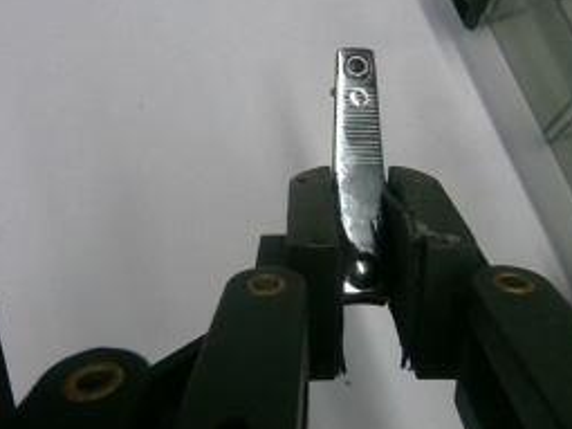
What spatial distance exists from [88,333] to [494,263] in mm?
133

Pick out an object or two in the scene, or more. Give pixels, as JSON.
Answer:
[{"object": "nail clipper", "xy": [357, 108]}]

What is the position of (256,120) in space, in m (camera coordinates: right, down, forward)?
(-0.010, -0.033, 0.172)

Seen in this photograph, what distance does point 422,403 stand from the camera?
5.65 inches

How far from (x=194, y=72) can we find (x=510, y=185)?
117mm

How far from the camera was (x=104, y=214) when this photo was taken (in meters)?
0.172

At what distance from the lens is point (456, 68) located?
166 mm

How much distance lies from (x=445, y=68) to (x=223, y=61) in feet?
0.260

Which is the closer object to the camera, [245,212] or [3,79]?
[245,212]

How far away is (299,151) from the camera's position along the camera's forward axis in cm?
16.7

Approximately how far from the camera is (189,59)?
0.595 feet

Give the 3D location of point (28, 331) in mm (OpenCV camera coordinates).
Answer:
(-85, 38, 167)

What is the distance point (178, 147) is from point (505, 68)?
11.7 centimetres

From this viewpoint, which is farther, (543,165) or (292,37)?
(292,37)

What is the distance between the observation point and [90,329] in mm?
163

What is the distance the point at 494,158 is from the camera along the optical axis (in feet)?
0.515

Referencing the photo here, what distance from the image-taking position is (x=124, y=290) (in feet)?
0.541
